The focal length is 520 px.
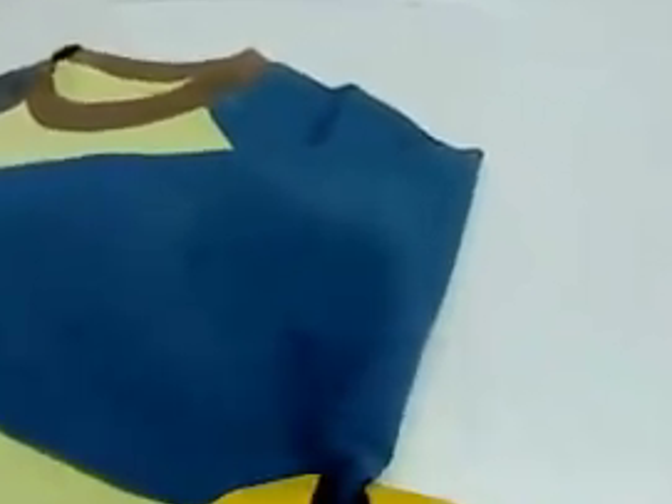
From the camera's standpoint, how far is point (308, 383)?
13.6 cm

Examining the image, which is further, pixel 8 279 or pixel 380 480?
pixel 8 279

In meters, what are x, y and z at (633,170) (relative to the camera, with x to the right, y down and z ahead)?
(0.125, -0.034, 0.193)

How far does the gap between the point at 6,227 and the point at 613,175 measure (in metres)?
0.246

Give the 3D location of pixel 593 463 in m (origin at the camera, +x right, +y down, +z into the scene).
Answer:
(0.070, 0.058, 0.122)

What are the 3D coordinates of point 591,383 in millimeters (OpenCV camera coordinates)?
(75, 39, 137)

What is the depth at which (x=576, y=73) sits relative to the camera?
23.9 centimetres

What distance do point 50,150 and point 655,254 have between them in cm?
25.7

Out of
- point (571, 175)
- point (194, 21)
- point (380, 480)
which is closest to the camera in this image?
point (380, 480)

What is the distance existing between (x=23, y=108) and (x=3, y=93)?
3.4cm

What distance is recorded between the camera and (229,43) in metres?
0.268

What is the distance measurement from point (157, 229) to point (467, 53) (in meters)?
0.179

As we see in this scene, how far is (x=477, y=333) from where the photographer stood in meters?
0.150

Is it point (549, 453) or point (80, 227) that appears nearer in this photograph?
point (549, 453)

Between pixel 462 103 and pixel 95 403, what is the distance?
18.8 centimetres

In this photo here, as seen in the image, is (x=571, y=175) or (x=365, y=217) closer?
(x=365, y=217)

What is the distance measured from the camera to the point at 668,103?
224mm

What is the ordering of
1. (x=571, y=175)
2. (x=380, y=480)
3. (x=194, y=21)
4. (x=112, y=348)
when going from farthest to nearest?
(x=194, y=21) > (x=571, y=175) > (x=112, y=348) > (x=380, y=480)

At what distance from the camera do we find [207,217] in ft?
0.572

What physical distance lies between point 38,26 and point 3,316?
0.909 feet

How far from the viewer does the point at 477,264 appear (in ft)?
0.547

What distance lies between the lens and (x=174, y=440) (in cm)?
13.0

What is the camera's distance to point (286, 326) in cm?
14.8
